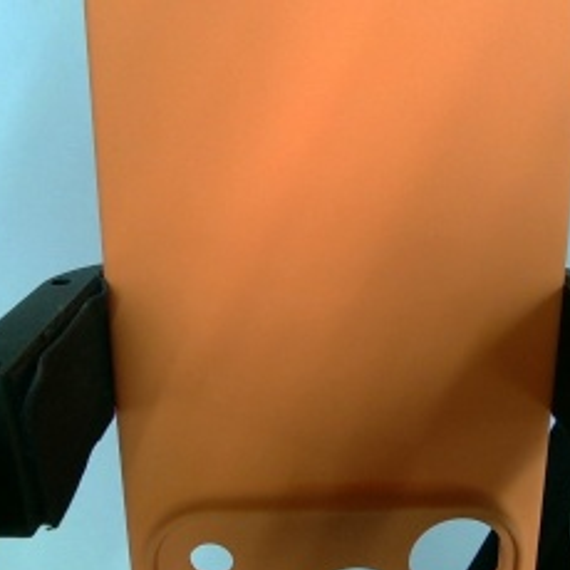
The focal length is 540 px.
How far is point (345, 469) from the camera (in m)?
0.087
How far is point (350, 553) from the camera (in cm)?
9.0
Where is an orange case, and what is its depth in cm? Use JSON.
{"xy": [335, 135], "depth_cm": 7.6}
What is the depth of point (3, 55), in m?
0.194
